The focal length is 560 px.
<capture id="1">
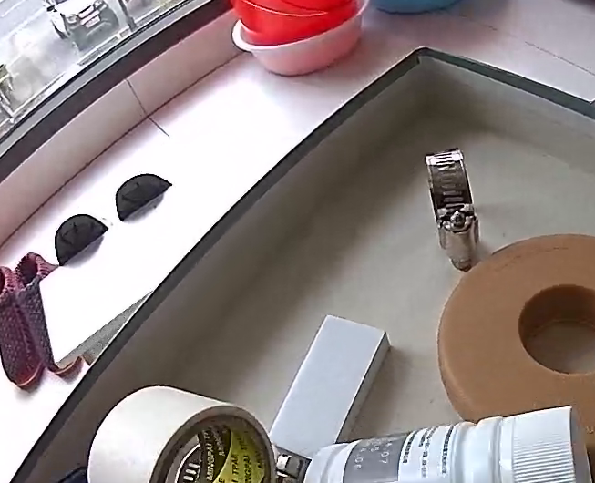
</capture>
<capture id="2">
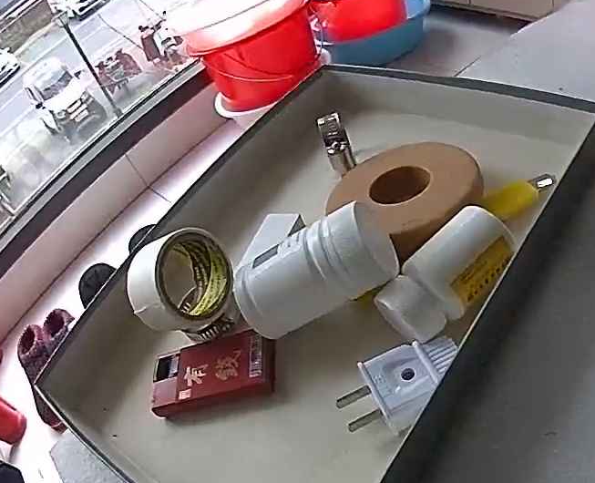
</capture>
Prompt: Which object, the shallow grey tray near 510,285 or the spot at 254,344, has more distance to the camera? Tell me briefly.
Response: the spot at 254,344

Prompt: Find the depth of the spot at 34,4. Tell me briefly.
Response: Around 134.5 cm.

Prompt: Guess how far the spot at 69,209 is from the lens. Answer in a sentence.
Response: I'd say 147.7 cm.

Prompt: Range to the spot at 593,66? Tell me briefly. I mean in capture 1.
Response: Around 107.7 cm.

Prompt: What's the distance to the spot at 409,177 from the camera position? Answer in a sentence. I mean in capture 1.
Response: It's roughly 24.1 cm from the lens.

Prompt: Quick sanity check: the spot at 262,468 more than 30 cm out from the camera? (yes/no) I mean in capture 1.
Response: no

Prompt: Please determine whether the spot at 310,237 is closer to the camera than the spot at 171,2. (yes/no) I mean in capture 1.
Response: yes

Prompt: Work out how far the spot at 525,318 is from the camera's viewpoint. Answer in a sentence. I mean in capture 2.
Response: It's about 24.1 cm away.

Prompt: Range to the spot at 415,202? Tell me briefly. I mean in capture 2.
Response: Around 27.7 cm.

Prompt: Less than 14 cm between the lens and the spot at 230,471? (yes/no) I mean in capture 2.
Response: no

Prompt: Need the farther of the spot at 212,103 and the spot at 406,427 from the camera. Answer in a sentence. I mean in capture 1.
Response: The spot at 212,103 sits farther back.

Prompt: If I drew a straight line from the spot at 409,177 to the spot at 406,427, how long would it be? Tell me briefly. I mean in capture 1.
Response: About 11.3 cm, straight-line.

